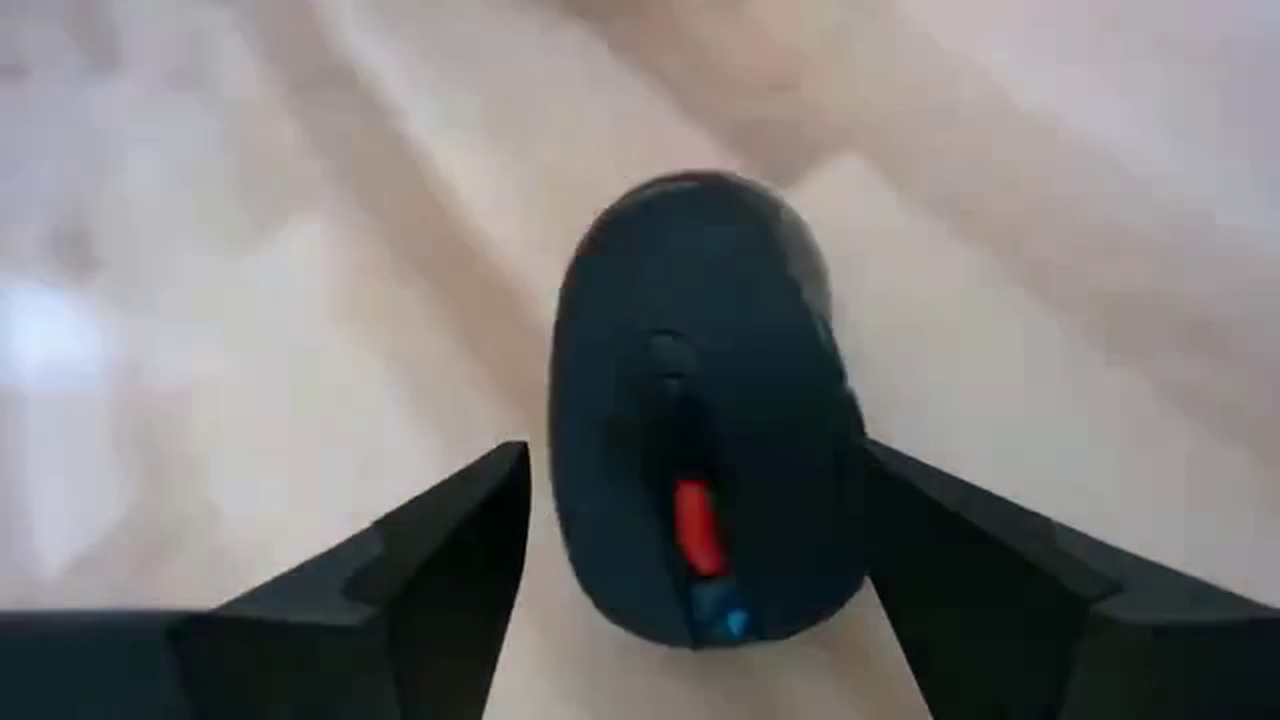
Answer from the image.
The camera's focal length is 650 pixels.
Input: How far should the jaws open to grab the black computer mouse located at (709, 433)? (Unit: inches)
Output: It measures about 2 inches.
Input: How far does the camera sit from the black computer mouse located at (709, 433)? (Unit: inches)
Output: Somewhere near 4 inches.
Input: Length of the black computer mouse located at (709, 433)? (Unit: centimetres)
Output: close to 8 centimetres
